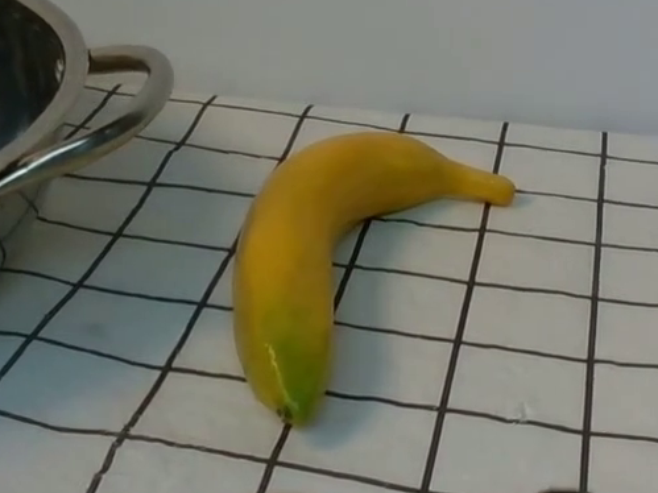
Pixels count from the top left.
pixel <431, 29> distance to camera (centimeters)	51.3
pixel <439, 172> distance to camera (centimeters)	46.4
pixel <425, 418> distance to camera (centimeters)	35.9
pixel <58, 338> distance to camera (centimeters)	39.7
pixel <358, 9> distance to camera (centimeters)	51.5
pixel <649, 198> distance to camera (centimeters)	47.1
